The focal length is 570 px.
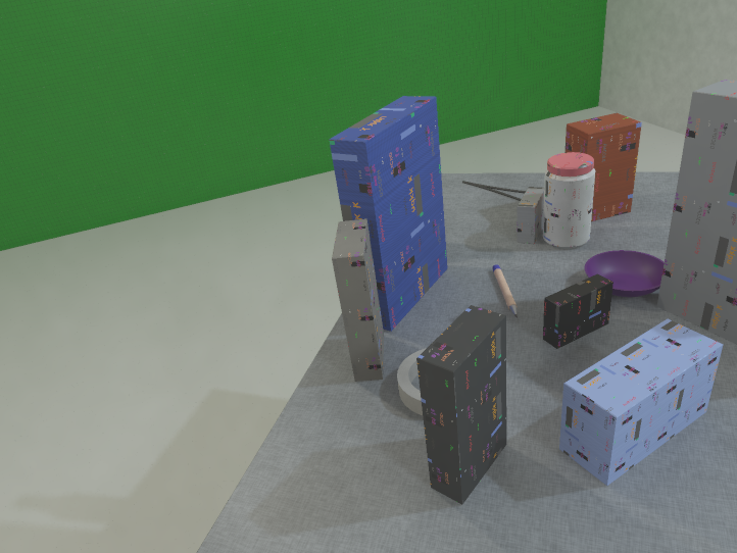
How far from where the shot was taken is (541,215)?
1.002 m

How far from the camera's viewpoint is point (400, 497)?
579 mm

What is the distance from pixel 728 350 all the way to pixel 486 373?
370mm

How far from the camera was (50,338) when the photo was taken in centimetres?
253.5

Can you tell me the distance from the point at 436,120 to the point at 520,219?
0.252m

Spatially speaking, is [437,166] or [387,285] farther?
[437,166]

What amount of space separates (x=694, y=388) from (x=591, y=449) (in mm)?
126

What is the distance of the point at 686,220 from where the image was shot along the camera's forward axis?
70.5 cm

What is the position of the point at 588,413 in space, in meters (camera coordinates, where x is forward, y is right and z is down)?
(0.543, 0.208, 0.130)

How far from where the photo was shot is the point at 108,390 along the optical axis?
7.091 feet

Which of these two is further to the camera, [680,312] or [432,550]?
[680,312]

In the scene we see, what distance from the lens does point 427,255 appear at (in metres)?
0.871

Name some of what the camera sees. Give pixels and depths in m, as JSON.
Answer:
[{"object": "jar", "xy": [569, 199], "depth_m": 0.901}, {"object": "marker", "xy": [504, 289], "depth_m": 0.854}, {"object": "bowl", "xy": [628, 271], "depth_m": 0.861}, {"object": "box", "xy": [359, 299], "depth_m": 0.670}]

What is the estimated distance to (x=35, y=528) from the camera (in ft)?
5.413

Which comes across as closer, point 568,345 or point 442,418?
point 442,418

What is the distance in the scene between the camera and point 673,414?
0.578m

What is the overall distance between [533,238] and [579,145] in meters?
0.171

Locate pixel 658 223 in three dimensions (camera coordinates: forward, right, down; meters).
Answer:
(0.981, 0.492, -0.089)
